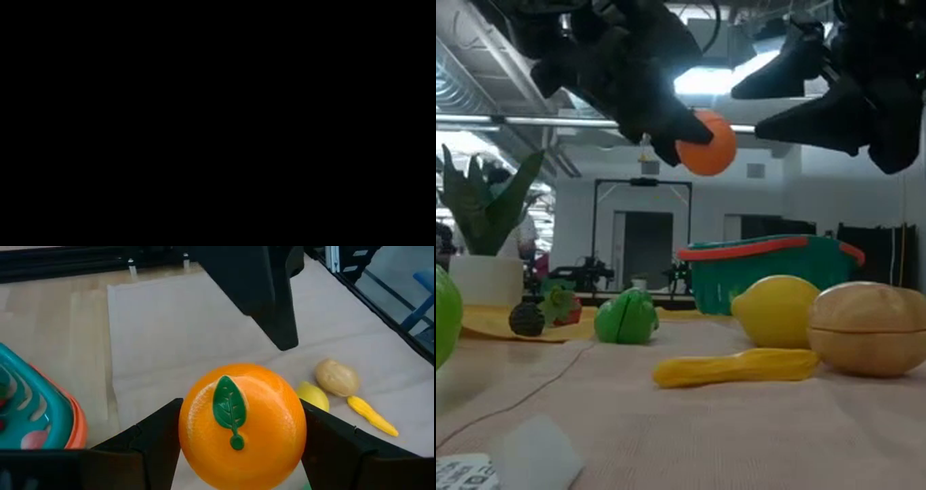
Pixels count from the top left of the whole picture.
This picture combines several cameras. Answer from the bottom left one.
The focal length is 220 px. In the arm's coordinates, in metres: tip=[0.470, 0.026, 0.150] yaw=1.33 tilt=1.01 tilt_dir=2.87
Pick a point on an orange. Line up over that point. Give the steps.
Orange: pixel (242, 425)
Spot straight below the gripper: (239, 408)
Error right in the picture ≈ -0.004 m
Error up in the picture ≈ -0.023 m
Picture right, in the arm's axes = (cos(yaw), sin(yaw)) = (cos(1.33), sin(1.33)) = (0.238, 0.971)
Picture up, in the arm's axes = (-sin(yaw), cos(yaw)) = (-0.971, 0.238)
Move = error right × picture right + error up × picture up = -0.004 × (0.238, 0.971) + (-0.023) × (-0.971, 0.238) = (0.021, -0.009) m
New position = tip + move = (0.470, 0.026) + (0.021, -0.009) = (0.491, 0.017) m
Distance to move = √(0.021² + (-0.009)²) = 0.023 m
Lined up to begin with (within 0.02 m)? 0.023 ≥ 0.02, so no
